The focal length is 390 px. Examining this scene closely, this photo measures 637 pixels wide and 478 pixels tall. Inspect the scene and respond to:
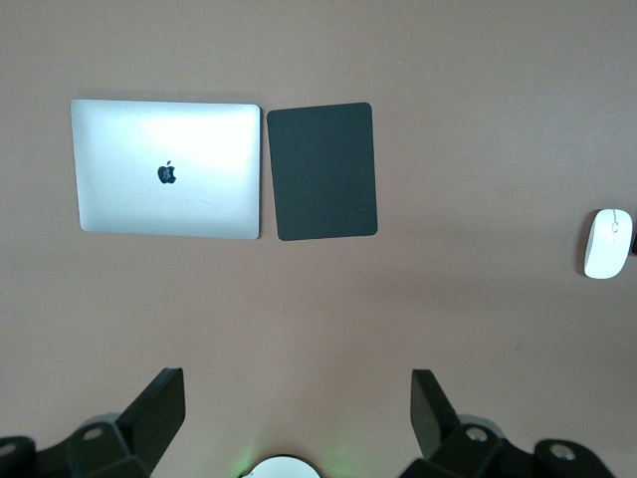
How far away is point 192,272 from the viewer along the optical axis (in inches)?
25.94

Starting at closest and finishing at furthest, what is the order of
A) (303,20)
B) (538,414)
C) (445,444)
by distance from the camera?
(445,444) < (303,20) < (538,414)

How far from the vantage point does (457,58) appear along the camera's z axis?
57.6 centimetres

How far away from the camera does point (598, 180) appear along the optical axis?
0.602 meters

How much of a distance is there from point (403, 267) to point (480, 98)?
0.288 metres

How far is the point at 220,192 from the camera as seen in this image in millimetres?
623

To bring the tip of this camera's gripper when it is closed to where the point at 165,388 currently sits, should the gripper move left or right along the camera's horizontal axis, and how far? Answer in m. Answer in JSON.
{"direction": "left", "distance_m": 0.044}

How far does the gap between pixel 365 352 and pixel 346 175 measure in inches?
12.00

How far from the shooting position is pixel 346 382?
27.01 inches

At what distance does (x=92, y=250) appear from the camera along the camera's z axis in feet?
2.162

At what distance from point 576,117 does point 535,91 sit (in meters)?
0.075

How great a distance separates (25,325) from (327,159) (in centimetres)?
61.9

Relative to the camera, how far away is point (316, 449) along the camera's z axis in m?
0.715

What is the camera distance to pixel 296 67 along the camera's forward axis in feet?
1.928

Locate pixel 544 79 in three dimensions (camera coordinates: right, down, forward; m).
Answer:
(0.336, -0.247, 0.576)

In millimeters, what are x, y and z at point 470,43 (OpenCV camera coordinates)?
(222, -298, 571)

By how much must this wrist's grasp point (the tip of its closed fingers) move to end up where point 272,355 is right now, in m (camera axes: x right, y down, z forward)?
(-0.077, 0.135, 0.518)

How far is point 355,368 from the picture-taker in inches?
26.78

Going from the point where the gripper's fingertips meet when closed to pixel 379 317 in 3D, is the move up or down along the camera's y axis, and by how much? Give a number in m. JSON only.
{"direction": "down", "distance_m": 0.064}

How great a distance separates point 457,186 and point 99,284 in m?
0.629

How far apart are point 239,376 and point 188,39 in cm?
56.6

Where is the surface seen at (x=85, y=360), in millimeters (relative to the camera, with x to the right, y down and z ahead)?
(-433, 215, 701)

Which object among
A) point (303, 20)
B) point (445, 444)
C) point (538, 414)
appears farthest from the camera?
point (538, 414)

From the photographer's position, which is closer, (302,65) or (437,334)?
(302,65)

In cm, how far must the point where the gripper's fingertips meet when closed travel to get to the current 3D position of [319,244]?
47.9

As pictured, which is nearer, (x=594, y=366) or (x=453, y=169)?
(x=453, y=169)

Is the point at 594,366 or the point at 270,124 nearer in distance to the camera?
the point at 270,124
